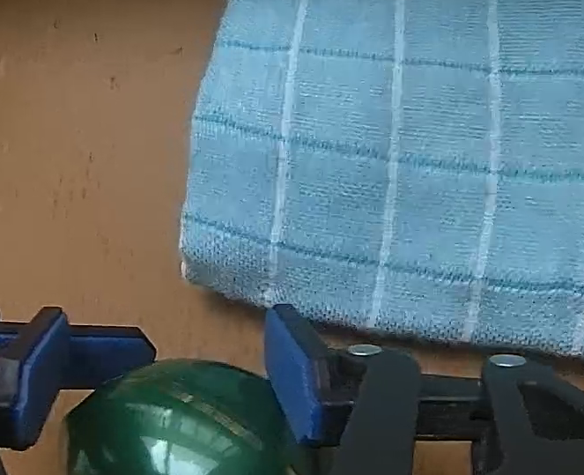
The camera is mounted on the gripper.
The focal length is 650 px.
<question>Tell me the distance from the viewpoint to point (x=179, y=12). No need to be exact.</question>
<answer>around 8 inches</answer>
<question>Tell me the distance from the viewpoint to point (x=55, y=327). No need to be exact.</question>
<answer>around 5 inches</answer>
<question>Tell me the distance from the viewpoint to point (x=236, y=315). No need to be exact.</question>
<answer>around 7 inches</answer>
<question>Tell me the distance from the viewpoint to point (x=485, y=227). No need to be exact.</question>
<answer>around 6 inches</answer>
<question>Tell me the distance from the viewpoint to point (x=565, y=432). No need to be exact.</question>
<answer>around 3 inches</answer>
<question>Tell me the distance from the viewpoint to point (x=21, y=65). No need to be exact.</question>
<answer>around 9 inches</answer>
